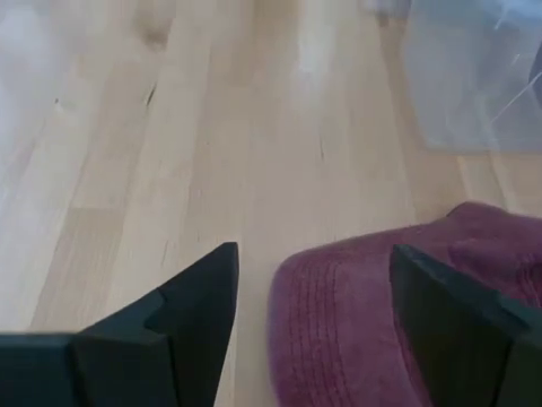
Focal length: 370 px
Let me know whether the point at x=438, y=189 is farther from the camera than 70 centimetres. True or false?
False.

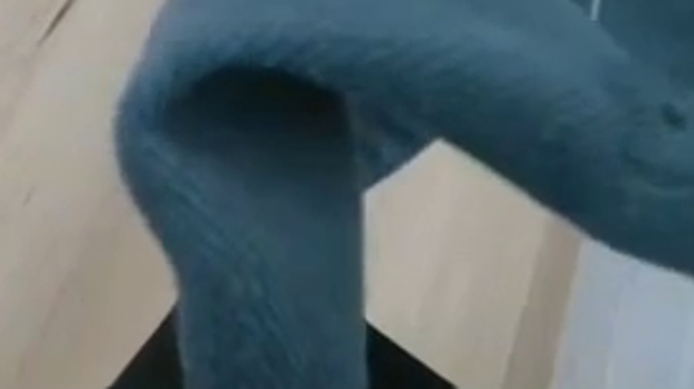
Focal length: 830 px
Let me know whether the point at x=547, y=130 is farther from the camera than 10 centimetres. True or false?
False.

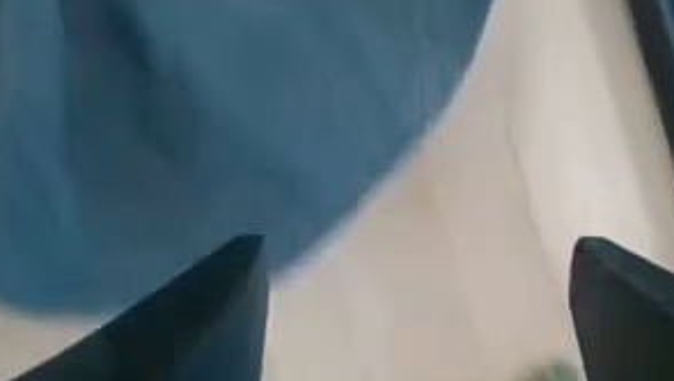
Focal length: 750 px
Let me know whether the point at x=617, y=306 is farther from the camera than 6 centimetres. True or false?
True.

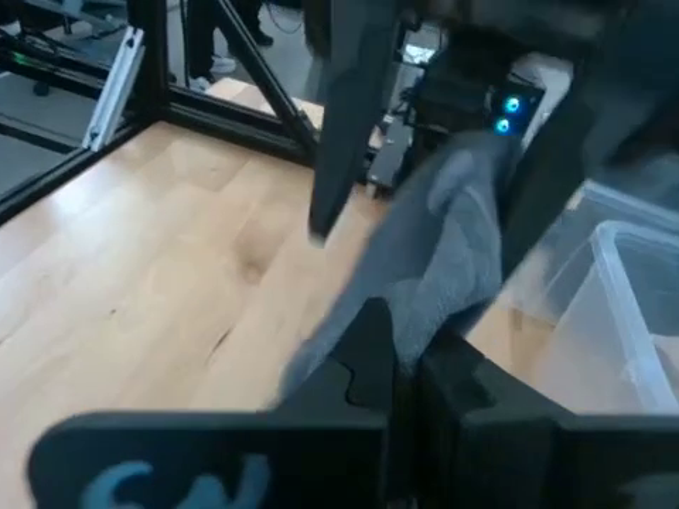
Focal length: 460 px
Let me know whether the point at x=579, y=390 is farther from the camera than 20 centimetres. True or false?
True.

